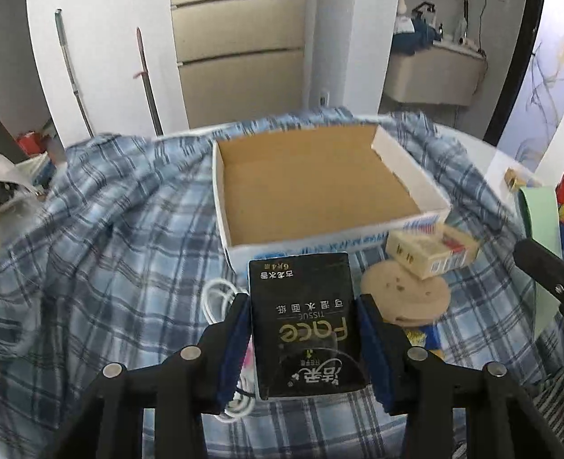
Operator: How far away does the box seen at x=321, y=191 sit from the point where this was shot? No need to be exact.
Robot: About 0.33 m.
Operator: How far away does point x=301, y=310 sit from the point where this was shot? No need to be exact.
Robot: About 0.11 m.
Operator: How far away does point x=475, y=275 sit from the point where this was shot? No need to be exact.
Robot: About 0.25 m.
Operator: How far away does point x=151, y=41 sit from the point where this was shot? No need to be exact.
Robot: About 1.11 m.
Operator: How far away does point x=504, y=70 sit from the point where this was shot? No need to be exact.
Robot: About 1.19 m.
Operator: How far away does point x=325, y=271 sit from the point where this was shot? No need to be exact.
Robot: About 0.12 m.
